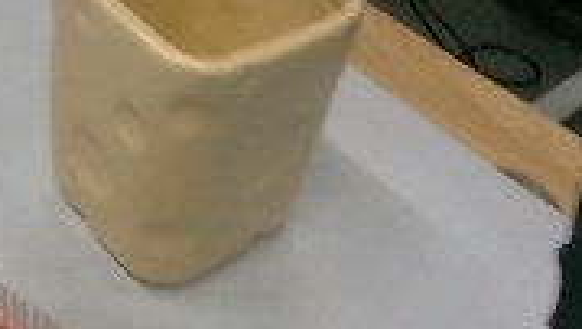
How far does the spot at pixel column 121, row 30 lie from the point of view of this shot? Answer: 20.3 cm
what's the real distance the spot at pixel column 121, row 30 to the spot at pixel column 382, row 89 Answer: 22.3 cm
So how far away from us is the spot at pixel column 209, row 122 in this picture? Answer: 20.7 cm
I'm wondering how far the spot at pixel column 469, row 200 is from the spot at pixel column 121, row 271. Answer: 17.3 cm
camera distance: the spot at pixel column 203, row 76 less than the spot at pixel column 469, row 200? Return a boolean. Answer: true
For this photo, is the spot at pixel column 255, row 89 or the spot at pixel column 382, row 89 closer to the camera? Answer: the spot at pixel column 255, row 89
